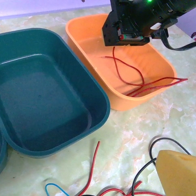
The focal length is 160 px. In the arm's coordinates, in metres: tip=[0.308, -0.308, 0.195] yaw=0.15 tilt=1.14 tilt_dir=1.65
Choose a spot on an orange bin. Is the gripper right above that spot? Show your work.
Orange bin: at (87, 45)
Going straight down, the gripper lands at: (57, 186)
Error right in the picture ≈ 0.050 m
Error up in the picture ≈ 0.323 m
Picture right, in the arm's axes = (cos(yaw), sin(yaw)) = (cos(0.15), sin(0.15)) = (0.989, 0.149)
Picture up, in the arm's axes = (-sin(yaw), cos(yaw)) = (-0.149, 0.989)
Move = error right × picture right + error up × picture up = 0.050 × (0.989, 0.149) + 0.323 × (-0.149, 0.989) = (0.001, 0.327) m
Goal = tip + move = (0.308, -0.308) + (0.001, 0.327) = (0.309, 0.019) m
Distance to move = √(0.001² + 0.327²) = 0.327 m
Lined up (within 0.02 m)? 0.327 ≥ 0.02, so no
